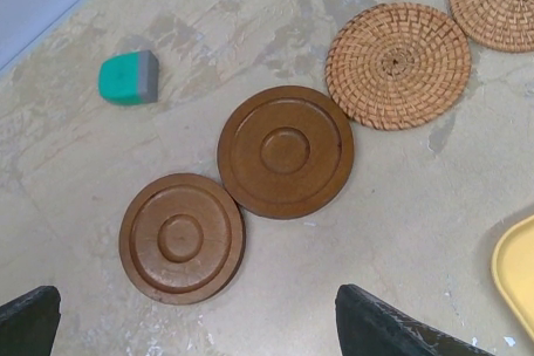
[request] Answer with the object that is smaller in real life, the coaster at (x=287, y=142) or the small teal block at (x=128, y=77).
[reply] the small teal block
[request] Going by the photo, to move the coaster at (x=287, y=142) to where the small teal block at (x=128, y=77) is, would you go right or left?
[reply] left
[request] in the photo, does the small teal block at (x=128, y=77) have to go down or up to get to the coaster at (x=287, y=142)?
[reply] down
